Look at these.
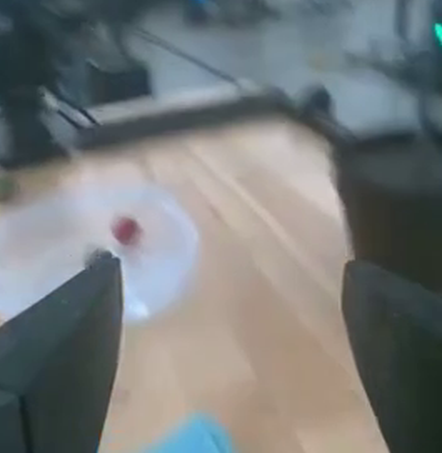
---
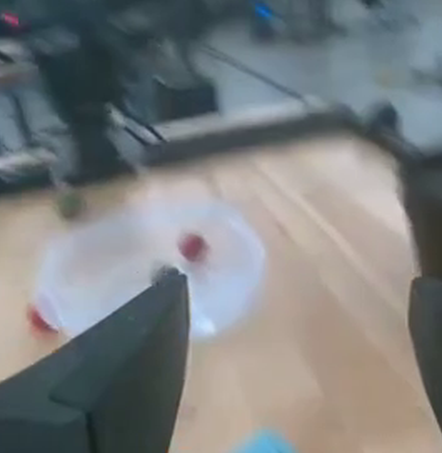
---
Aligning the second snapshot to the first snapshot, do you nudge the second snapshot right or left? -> Left.
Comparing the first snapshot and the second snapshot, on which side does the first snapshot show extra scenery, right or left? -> Right.
